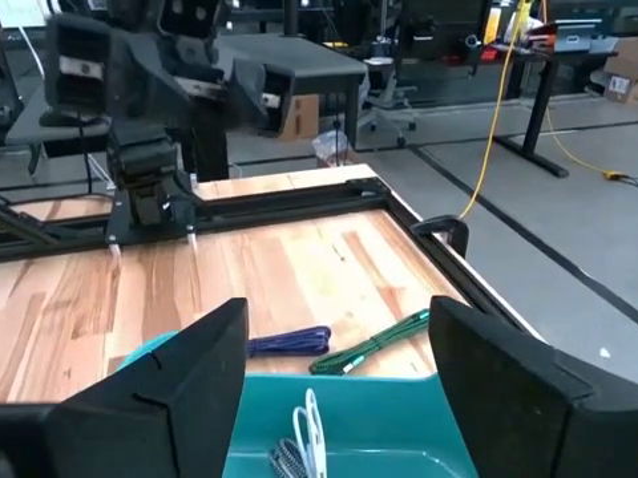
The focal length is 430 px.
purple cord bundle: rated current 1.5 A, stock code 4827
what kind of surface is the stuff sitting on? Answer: it's on a light wooden tabletop with a black metal frame along its edges.
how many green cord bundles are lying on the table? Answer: there's one green cord bundle on the table.
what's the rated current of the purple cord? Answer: 1.5 A
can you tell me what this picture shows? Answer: a robot gripper's view of a wooden work table with a teal container, some bundled cords and another black robotic arm mounted on a frame, in a workshop-like room.
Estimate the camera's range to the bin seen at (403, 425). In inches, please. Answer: 13.9
